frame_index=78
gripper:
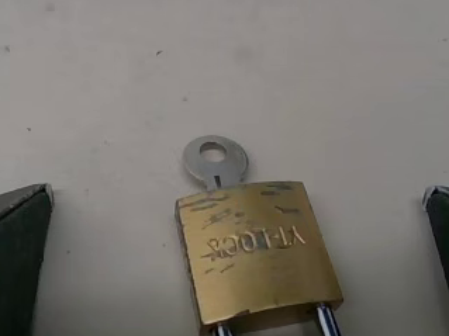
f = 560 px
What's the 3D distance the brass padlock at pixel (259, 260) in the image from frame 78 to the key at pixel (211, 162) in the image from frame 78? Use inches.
1.0 inches
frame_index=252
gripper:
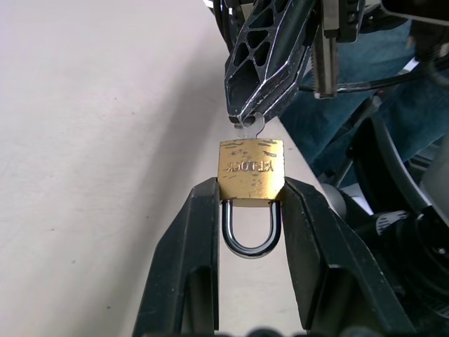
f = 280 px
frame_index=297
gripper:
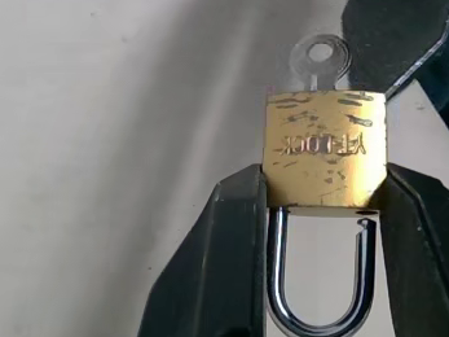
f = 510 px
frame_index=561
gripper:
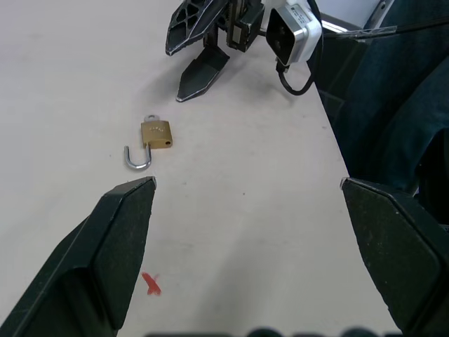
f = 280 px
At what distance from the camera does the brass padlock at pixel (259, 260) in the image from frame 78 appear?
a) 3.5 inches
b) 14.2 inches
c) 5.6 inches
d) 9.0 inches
a)
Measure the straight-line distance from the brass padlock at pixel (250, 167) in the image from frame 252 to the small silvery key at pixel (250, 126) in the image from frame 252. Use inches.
0.7 inches
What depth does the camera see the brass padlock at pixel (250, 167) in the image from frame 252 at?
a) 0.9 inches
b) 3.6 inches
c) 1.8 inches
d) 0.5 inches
b)
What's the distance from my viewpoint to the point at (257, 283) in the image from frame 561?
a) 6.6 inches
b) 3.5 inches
a)
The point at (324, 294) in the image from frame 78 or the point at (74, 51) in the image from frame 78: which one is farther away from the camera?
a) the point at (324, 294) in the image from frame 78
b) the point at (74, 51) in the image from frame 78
b)
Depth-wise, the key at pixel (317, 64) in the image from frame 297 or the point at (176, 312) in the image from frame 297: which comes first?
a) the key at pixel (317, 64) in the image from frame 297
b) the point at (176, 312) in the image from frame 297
b)
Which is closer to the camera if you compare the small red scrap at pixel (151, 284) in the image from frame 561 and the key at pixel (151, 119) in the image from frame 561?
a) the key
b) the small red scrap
b)
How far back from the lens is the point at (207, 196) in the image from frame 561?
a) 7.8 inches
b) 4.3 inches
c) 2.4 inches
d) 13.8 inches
a)
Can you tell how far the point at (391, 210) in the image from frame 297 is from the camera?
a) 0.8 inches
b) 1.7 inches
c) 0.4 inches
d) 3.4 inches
d)
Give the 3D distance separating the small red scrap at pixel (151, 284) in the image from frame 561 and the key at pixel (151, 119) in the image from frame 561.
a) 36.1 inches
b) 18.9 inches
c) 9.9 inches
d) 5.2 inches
d)
